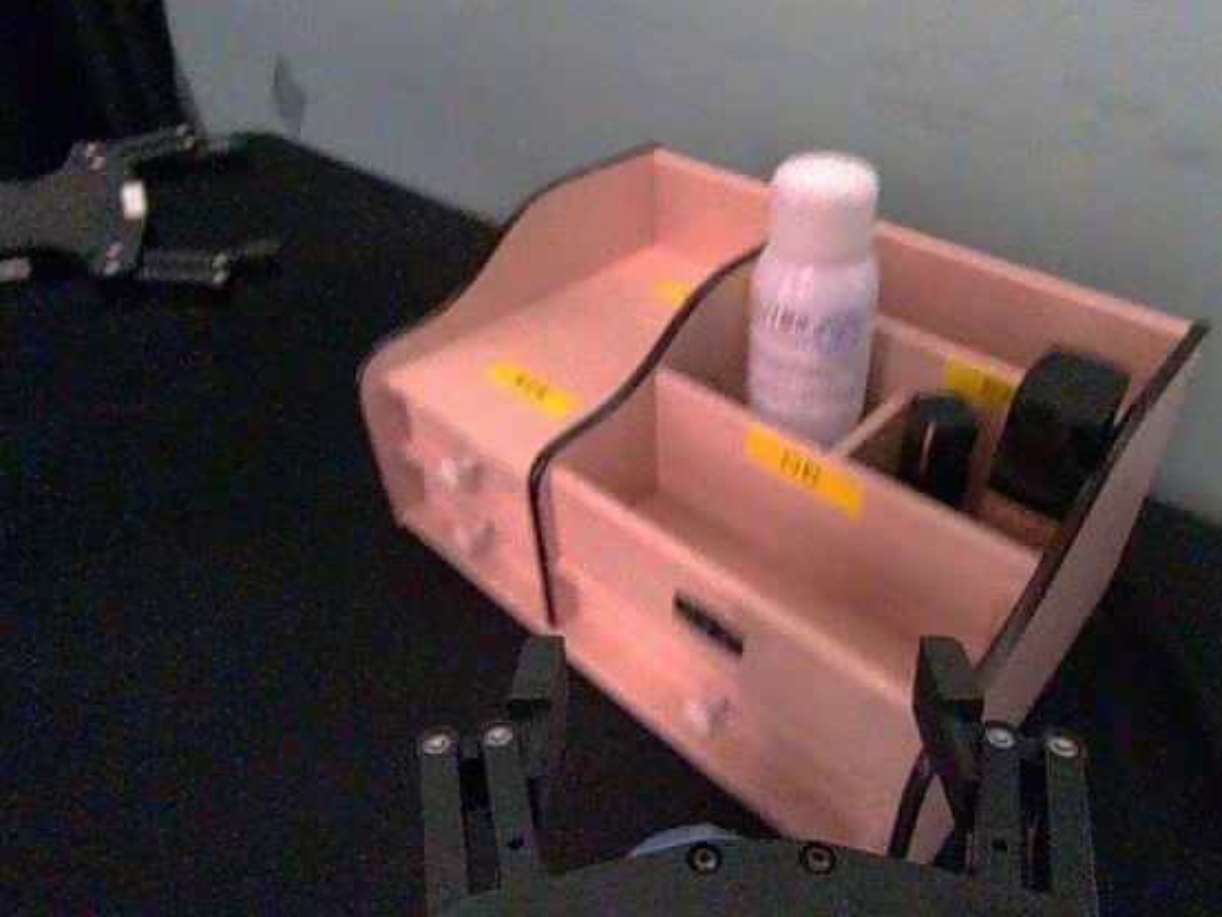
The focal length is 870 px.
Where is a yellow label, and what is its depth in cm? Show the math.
Location: (783, 458)
Edge pixels: (748, 439), (863, 504)
Span in pixels = sqrt((863 - 748)^2 + (504 - 439)^2) = 132 px
True span ≈ 4.9 cm
Depth = focal length * true span / span in pixels = 870 * 4.9 / 132 = 32.3 cm
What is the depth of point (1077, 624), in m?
0.349
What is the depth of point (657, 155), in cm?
45.3
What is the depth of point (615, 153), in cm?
58.8
